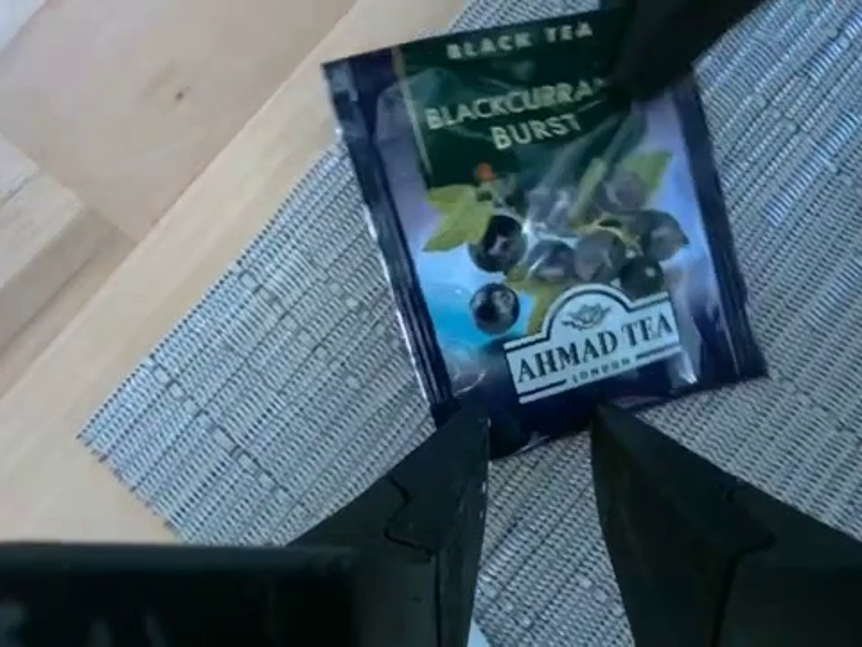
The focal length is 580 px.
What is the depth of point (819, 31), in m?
0.127
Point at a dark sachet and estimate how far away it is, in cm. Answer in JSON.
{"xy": [541, 182], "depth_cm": 11.1}
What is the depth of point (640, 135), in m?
0.113
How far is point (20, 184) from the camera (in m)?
0.115
